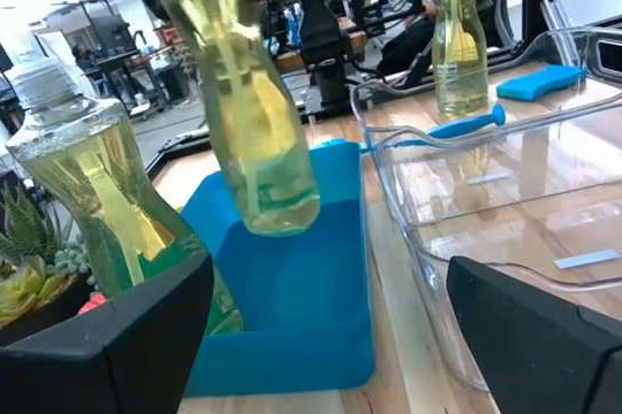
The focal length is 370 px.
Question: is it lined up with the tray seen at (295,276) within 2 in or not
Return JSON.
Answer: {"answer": false}

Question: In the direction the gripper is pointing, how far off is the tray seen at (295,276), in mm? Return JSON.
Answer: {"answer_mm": 220}

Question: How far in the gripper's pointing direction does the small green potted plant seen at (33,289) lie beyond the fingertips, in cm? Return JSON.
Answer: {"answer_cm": 18.5}

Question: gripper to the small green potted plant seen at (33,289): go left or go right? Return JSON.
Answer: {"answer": "left"}

